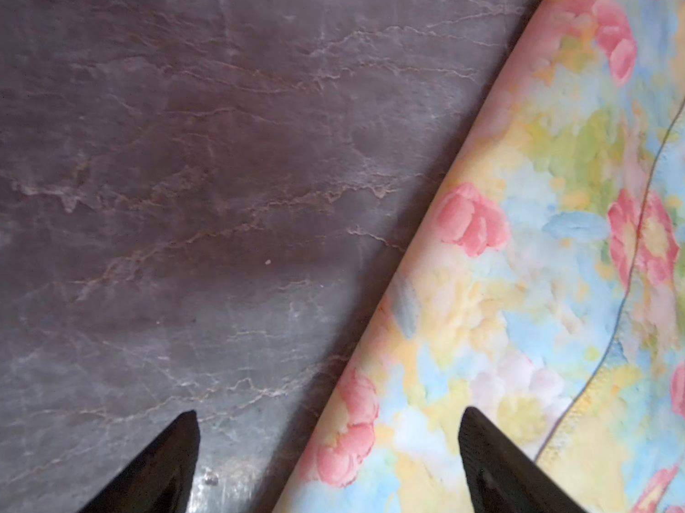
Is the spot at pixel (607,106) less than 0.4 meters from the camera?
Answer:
Yes
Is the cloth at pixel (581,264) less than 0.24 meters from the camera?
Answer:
Yes
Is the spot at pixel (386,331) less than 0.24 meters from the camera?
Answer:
Yes
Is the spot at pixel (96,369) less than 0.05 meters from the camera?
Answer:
No
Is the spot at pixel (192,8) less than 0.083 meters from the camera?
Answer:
No
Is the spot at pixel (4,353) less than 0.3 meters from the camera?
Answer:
Yes
